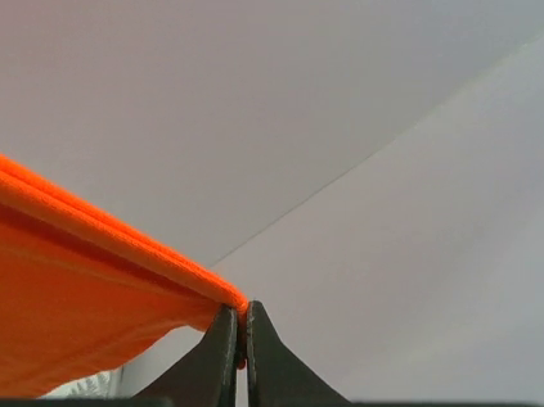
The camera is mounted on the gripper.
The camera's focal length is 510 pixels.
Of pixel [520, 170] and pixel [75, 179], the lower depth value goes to pixel [520, 170].
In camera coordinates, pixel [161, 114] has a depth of 0.527 metres.
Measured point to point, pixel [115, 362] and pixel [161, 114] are 0.390 metres apart.
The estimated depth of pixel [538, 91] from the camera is 0.462 metres.
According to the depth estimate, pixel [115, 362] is 0.170 metres from the camera.
